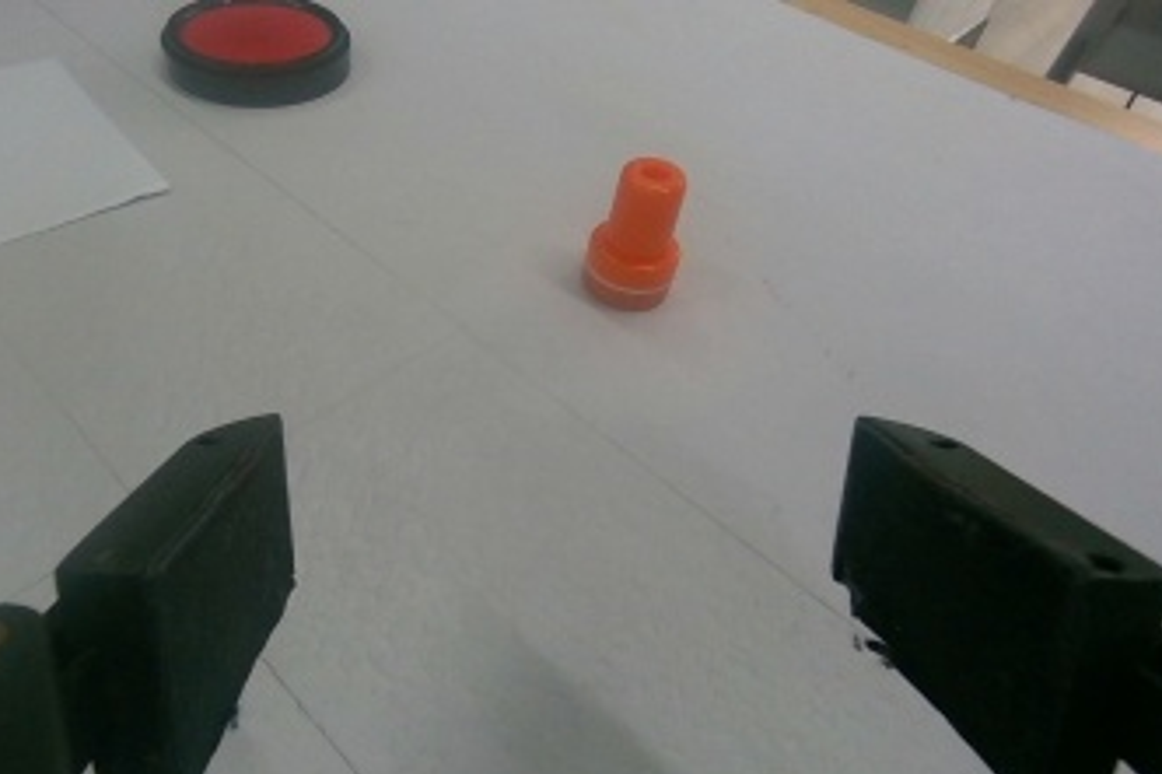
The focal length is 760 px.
Operator: What is the length of the small orange stamp at its widest or tallest, whichever is longer?
A) 4.0 cm B) 11.5 cm C) 8.1 cm D) 5.7 cm
Robot: A)
Operator: Planning a pinch grasp: is the small orange stamp narrower than the 1 cm finger gap?
A) Yes B) No
Robot: B)
